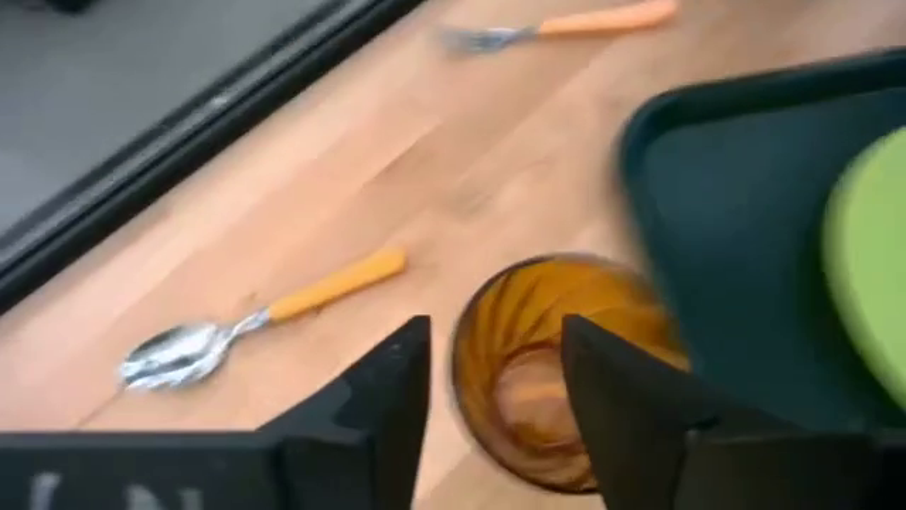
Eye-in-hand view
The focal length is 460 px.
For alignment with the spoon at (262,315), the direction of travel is left.
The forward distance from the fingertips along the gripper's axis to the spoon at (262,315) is nineteen centimetres.
